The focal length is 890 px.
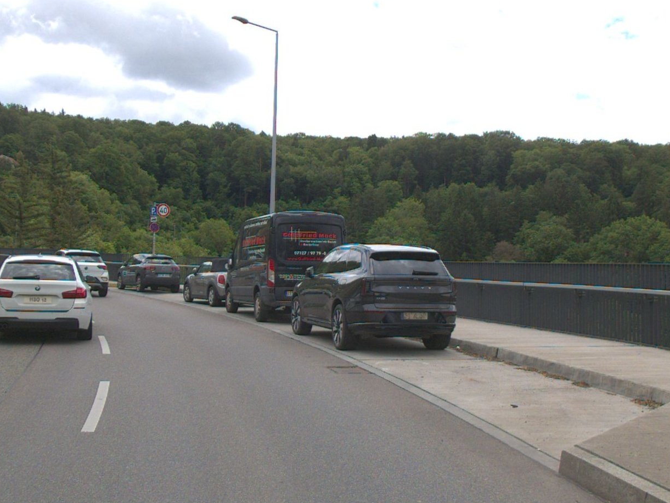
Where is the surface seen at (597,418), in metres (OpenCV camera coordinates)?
(2.60, 1.57, 8.93)

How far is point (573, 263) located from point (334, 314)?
5.06m

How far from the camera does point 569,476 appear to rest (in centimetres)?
643

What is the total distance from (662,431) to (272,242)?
1392 centimetres

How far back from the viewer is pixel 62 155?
214ft

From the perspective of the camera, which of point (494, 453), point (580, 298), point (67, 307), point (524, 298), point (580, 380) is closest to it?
point (494, 453)

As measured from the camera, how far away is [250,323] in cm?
2053

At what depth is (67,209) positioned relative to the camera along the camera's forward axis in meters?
59.7

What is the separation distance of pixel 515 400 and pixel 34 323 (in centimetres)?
797

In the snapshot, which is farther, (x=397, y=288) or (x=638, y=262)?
(x=638, y=262)

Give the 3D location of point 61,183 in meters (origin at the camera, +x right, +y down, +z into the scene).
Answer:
(-20.71, -4.93, 66.05)

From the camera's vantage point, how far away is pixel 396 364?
43.1ft

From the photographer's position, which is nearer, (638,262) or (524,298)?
(638,262)

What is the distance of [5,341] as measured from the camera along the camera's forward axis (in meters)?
15.2

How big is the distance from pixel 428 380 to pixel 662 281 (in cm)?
540

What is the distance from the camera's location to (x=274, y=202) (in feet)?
117

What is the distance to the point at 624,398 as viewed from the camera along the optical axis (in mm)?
10232

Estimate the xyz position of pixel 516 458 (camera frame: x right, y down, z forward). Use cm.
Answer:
(142, 154, 702)

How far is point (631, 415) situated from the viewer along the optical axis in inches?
351

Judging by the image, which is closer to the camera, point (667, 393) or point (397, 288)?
point (667, 393)

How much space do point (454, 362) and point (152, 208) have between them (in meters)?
28.6

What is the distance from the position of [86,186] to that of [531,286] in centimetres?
5328

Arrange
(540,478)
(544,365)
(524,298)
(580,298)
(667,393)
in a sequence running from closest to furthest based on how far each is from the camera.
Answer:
1. (540,478)
2. (667,393)
3. (544,365)
4. (580,298)
5. (524,298)
